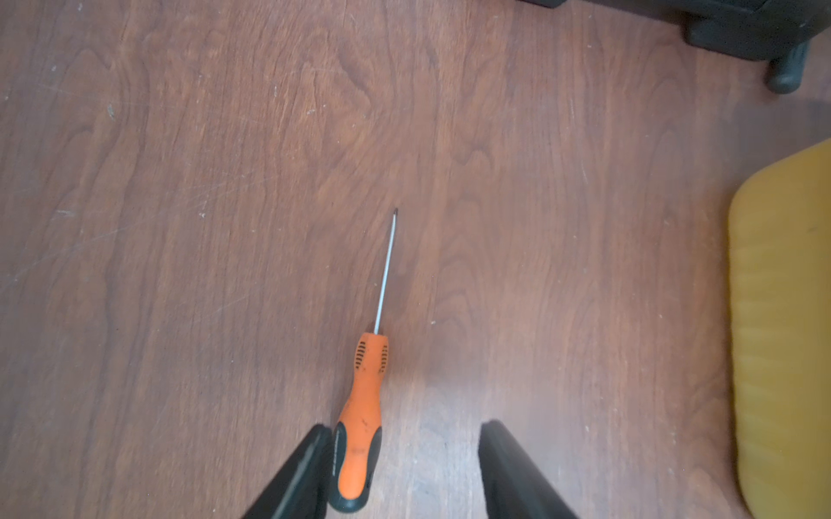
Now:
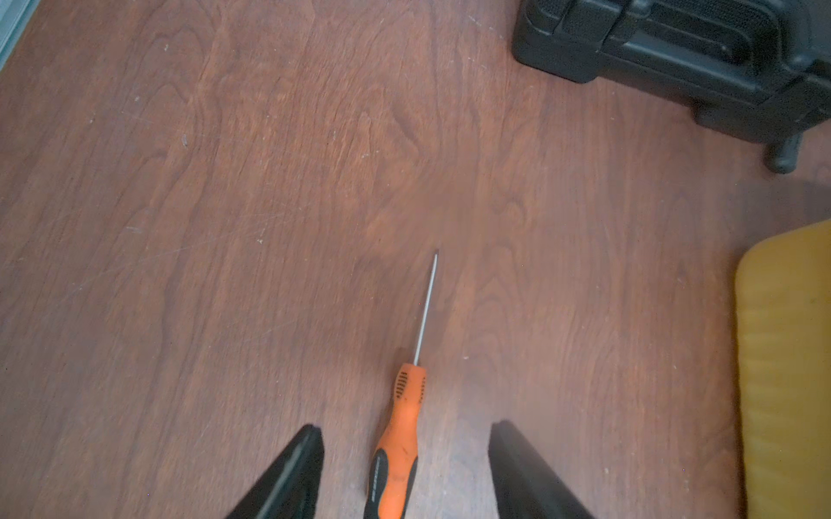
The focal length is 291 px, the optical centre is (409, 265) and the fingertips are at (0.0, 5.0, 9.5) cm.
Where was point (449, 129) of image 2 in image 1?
[403, 74]
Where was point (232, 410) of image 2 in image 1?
[187, 393]
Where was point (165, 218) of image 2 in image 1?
[98, 198]
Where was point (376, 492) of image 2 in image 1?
[336, 466]
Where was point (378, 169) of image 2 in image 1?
[327, 125]
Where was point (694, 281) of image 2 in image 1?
[682, 222]
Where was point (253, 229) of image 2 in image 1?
[194, 203]
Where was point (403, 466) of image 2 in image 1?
[363, 438]
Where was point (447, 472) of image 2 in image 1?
[417, 440]
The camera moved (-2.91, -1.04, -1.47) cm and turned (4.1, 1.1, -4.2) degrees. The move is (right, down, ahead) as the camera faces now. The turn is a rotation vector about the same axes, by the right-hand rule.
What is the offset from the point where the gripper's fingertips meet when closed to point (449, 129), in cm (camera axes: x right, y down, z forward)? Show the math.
Match in image 1: (403, 74)
Lens distortion: small
Corrected for the turn = (403, 74) rotated by (-4.1, -1.1, 4.2) degrees = (410, 102)
Shift in x = 410 - 449 = -39 px
Pixels from centre = 410 - 409 = 1 px
Depth = (focal length * move right - pixels from centre * move ahead) / shift = (291 * (-2.91) - 1 * (-1.47)) / (-39) = (-846.81 - (-1.47)) / (-39) = -845.34 / (-39) = 21.7 cm
Right of the camera: about 3.0 cm
Down from the camera: about -9.5 cm
From the fingertips = (right, down, depth) - fingertips = (3.0, -9.5, 21.7) - (0.0, 5.0, 9.5) = (3.0, -14.5, 12.2) cm
Is that point where the fingertips would close? no
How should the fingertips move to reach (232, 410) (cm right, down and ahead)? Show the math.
Match in image 1: (187, 393)
Lens distortion: small
Corrected for the turn = (187, 393) rotated by (-4.1, -1.1, 4.2) degrees = (160, 403)
Shift in x = 160 - 232 = -72 px
Pixels from centre = 160 - 409 = -249 px
Depth = (focal length * move right - pixels from centre * move ahead) / shift = (291 * (-2.91) - (-249) * (-1.47)) / (-72) = (-846.81 - 366.03) / (-72) = -1212.84 / (-72) = 16.8 cm
Right of the camera: about -10.2 cm
Down from the camera: about 7.8 cm
From the fingertips = (right, down, depth) - fingertips = (-10.2, 7.8, 16.8) - (0.0, 5.0, 9.5) = (-10.2, 2.8, 7.3) cm
Is that point where the fingertips would close? no
